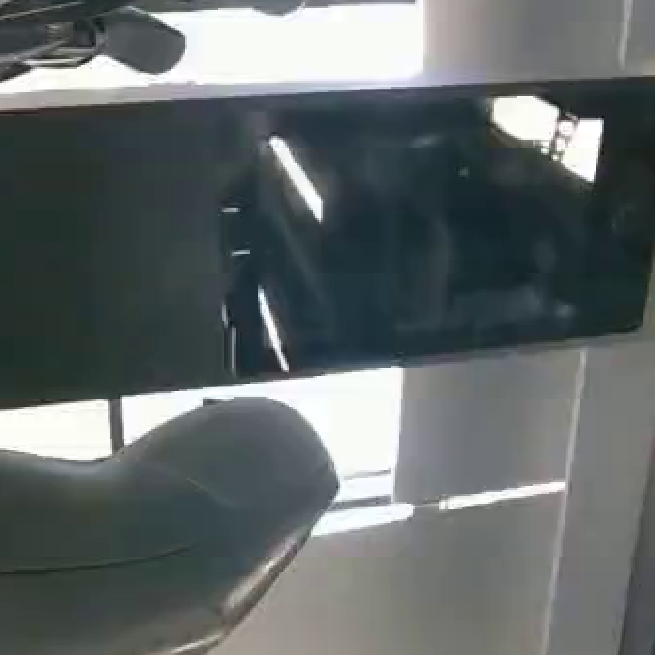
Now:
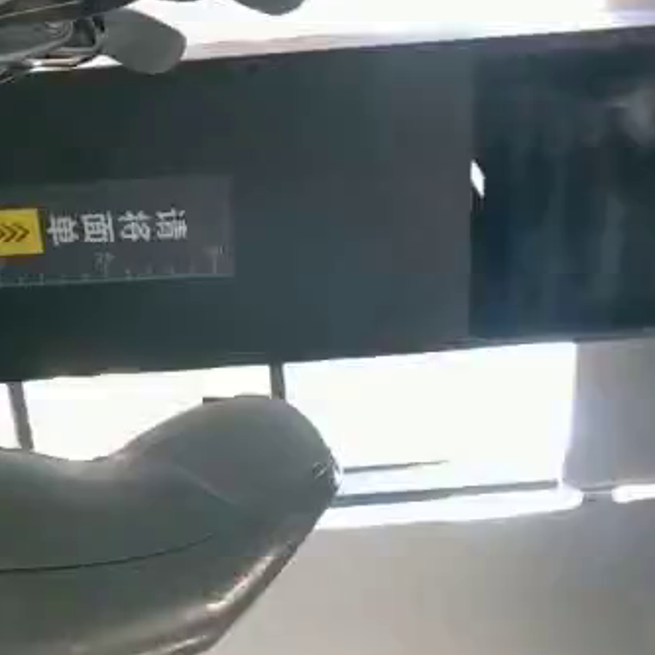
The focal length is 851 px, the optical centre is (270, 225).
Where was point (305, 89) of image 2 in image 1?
[64, 144]
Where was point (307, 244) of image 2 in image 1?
[71, 287]
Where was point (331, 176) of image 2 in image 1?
[91, 223]
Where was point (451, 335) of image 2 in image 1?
[210, 368]
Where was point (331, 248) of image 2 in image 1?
[94, 290]
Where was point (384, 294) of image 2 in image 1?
[146, 331]
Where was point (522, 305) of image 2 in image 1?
[274, 340]
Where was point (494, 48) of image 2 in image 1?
[240, 109]
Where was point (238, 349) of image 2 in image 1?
[7, 386]
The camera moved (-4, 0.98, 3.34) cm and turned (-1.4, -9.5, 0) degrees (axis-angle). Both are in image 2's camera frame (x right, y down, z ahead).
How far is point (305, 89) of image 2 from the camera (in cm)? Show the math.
Match in image 1: (64, 144)
Lens distortion: small
Corrected for the turn = (64, 144) rotated by (1.4, 9.5, 0) degrees = (209, 125)
Shift in x = 209 − 305 = -96 px
Pixels from centre = 209 − 270 = -61 px
Depth = (focal length × move right − pixels from centre × move ahead) / shift = (851 × (-4) − (-61) × 3.34) / (-96) = (-3404 − (-203.74)) / (-96) = -3200.26 / (-96) = 33.3 cm
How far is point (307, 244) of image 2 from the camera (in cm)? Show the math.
Match in image 1: (71, 287)
Lens distortion: small
Corrected for the turn = (71, 287) rotated by (1.4, 9.5, 0) degrees = (216, 265)
Shift in x = 216 − 307 = -91 px
Pixels from centre = 216 − 270 = -54 px
Depth = (focal length × move right − pixels from centre × move ahead) / shift = (851 × (-4) − (-54) × 3.34) / (-91) = (-3404 − (-180.36)) / (-91) = -3223.64 / (-91) = 35.4 cm
